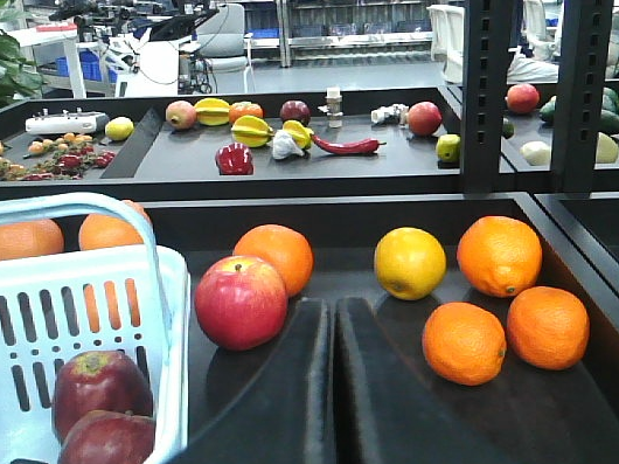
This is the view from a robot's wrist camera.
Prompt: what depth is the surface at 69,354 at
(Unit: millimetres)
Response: It's 517 mm away.

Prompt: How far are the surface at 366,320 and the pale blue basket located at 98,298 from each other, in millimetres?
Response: 440 mm or so.

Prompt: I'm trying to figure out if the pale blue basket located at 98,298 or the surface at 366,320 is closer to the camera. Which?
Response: The surface at 366,320 is in front.

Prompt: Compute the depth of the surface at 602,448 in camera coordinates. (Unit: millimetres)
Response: About 475 mm.

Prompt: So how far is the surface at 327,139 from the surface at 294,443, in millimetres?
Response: Looks like 1319 mm.

